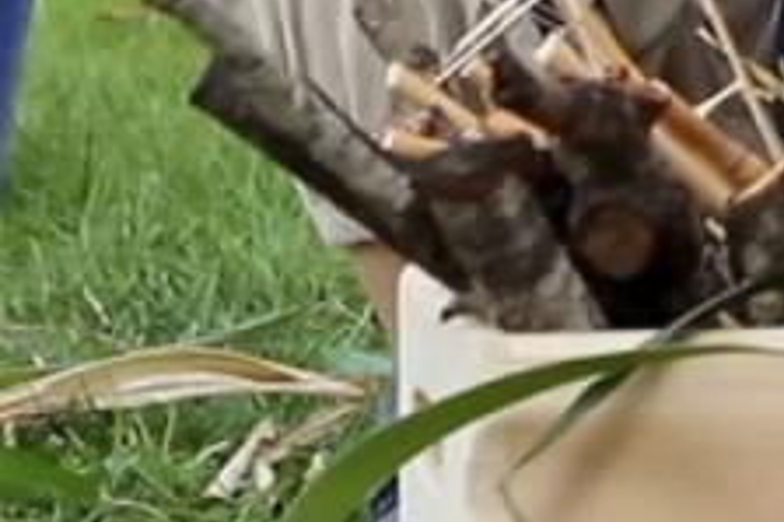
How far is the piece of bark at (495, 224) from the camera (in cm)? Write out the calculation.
Edge pixels: (463, 140), (537, 332)
Physical size ~ 6.4 cm
Size in the image = sqrt((537 - 463)**2 + (332 - 140)**2) = 206 px
Focal length ~ 5950 px
Depth = focal length * physical size / size in the image = 5950 * 6.4 / 206 = 184.9 cm
